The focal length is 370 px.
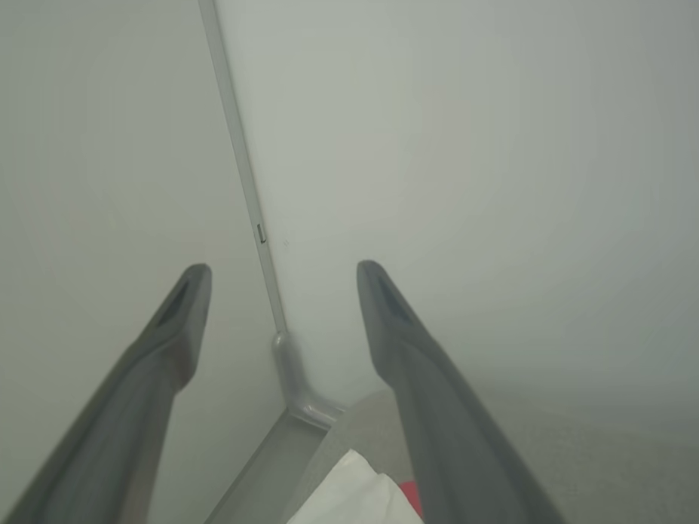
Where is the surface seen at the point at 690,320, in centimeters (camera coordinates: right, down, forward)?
(37.1, 6.4, 43.8)

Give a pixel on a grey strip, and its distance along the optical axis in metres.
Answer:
(242, 154), 0.557 metres

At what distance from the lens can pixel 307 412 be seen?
75.3cm

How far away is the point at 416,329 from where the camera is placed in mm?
79

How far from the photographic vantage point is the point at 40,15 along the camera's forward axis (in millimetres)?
298

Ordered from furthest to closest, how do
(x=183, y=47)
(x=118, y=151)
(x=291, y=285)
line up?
(x=291, y=285), (x=183, y=47), (x=118, y=151)

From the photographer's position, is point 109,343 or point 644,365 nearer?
point 109,343

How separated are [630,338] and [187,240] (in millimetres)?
560

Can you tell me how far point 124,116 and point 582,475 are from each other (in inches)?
22.20

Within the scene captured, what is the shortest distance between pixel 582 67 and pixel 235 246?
473 millimetres

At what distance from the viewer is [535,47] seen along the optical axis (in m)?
0.386

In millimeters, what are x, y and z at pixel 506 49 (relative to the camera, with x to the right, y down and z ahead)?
(164, -223, 396)

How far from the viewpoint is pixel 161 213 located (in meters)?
0.433

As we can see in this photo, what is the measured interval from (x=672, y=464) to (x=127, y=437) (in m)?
0.432

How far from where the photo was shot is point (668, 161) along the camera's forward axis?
1.260ft

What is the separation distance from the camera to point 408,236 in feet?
1.766

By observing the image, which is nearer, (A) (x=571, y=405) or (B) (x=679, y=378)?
(B) (x=679, y=378)

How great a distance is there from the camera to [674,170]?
1.263 ft
